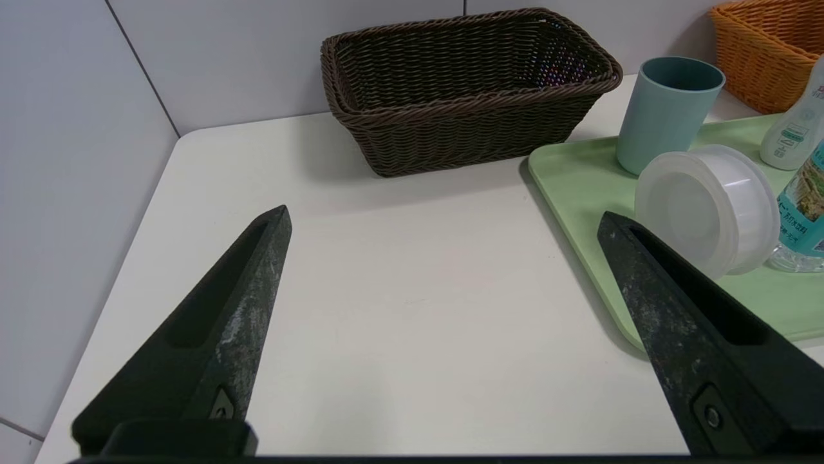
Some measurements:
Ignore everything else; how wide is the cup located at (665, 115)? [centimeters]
6.9 centimeters
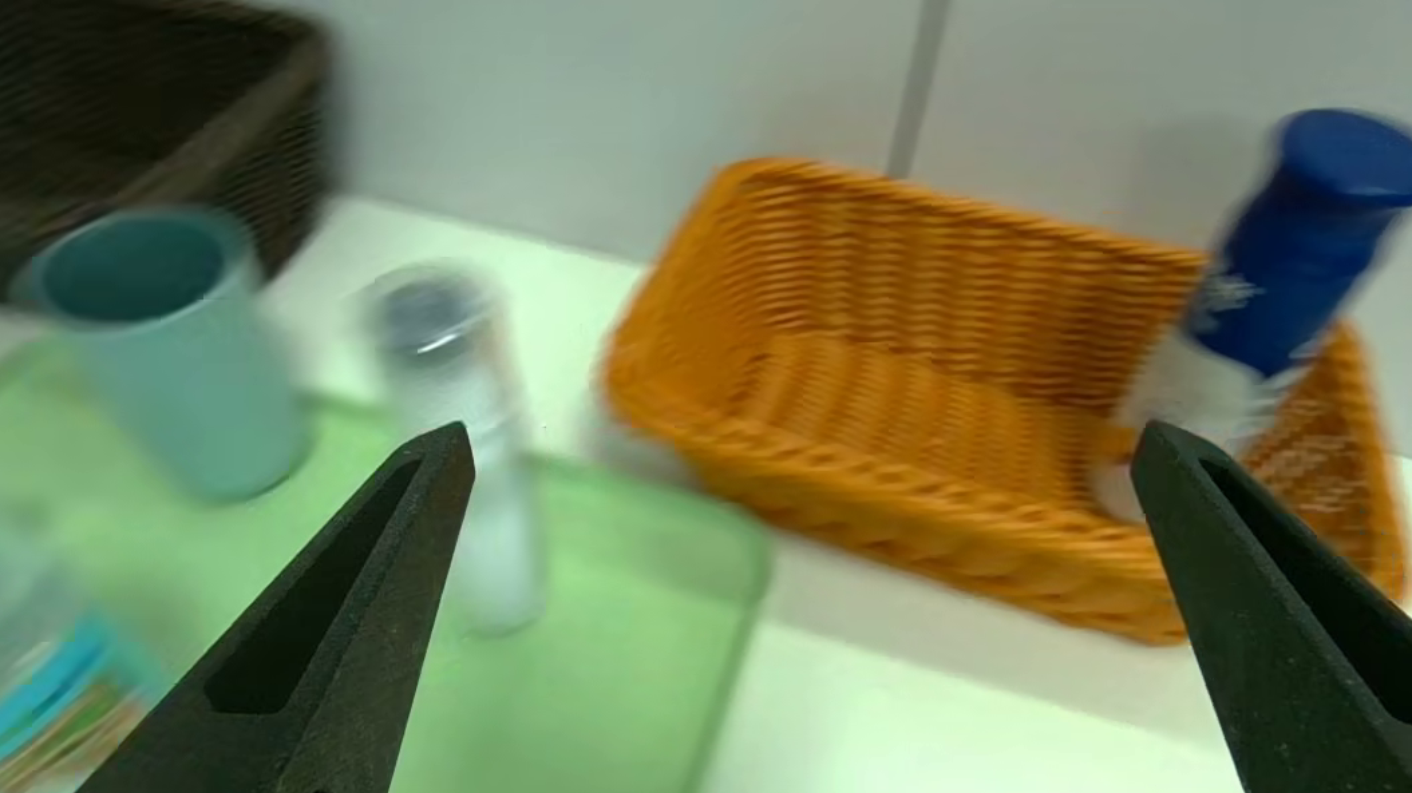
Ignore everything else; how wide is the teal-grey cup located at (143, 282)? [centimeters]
7.0 centimeters
